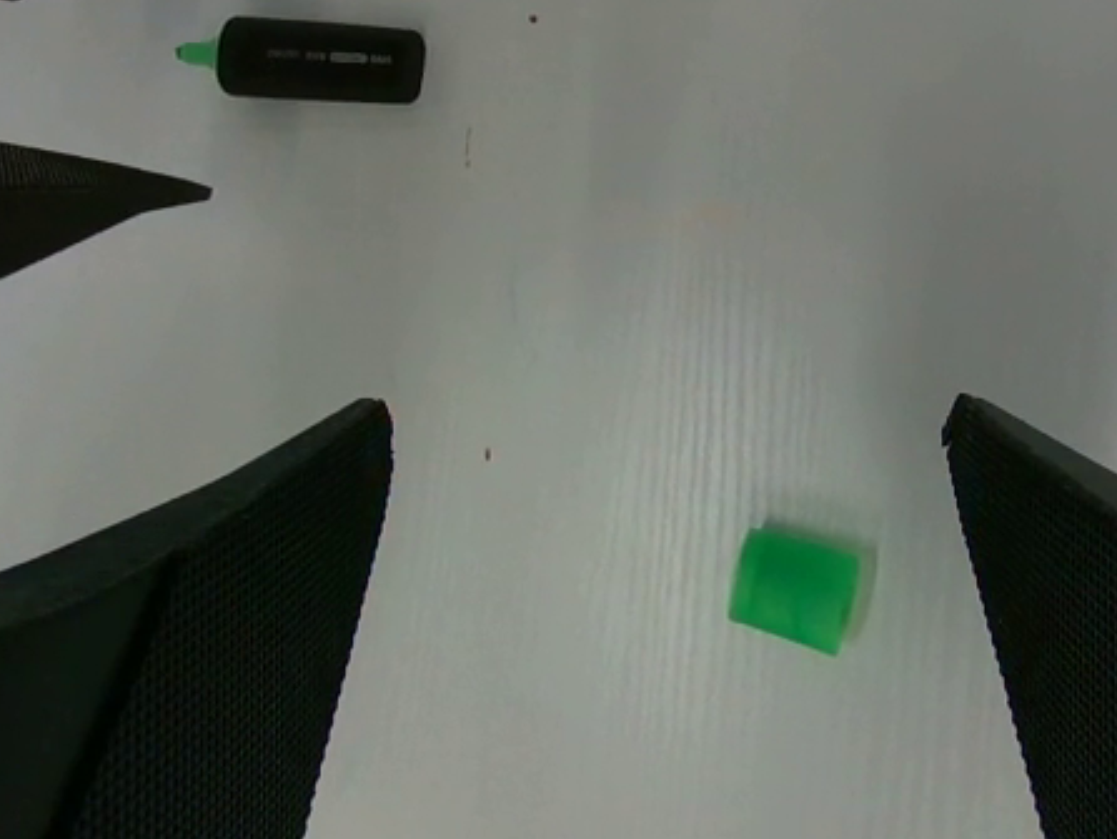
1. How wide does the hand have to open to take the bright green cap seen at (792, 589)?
3.2 centimeters.
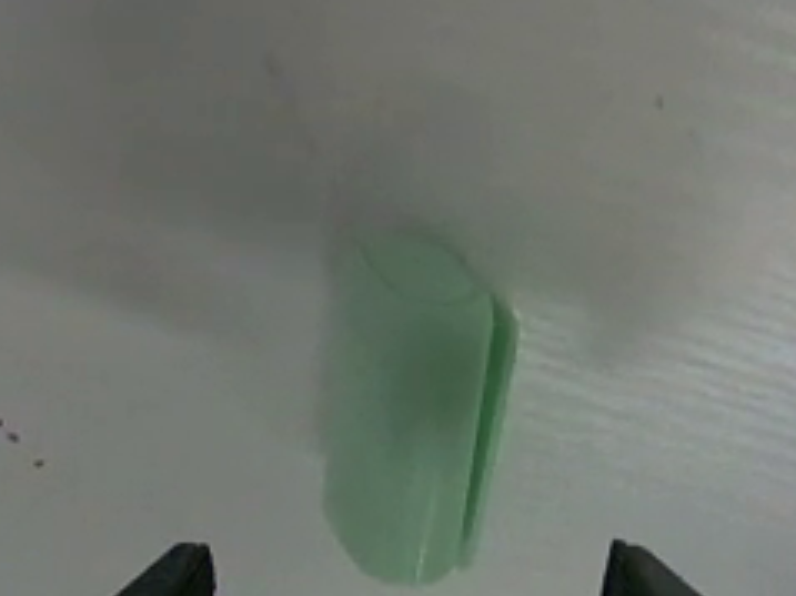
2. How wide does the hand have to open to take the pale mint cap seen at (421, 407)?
2.5 centimeters.
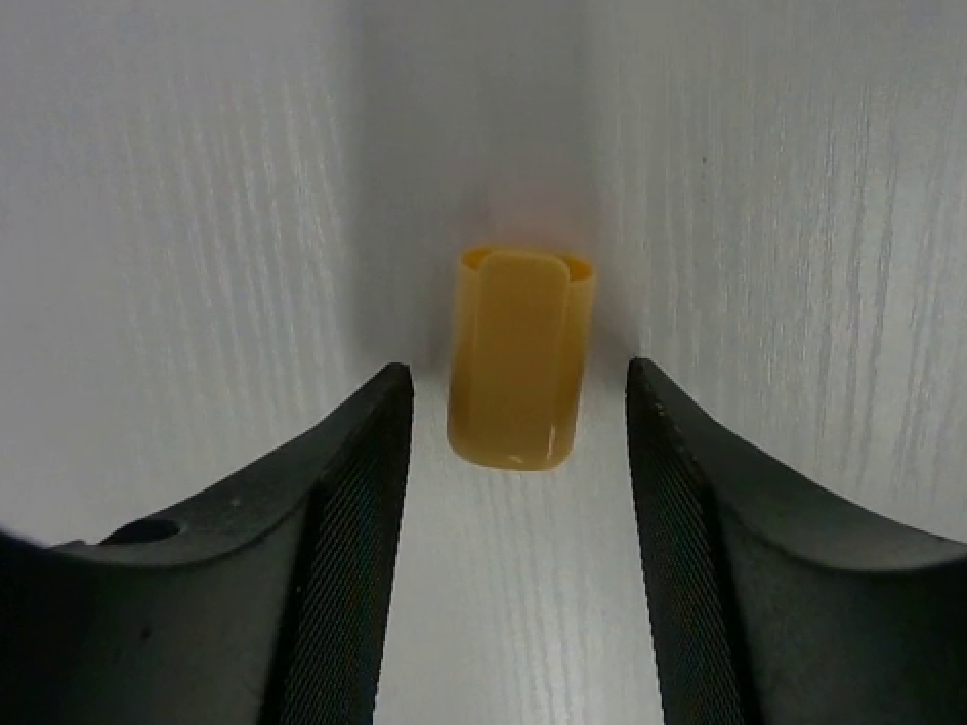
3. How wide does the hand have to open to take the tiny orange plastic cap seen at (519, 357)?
2.4 centimeters.
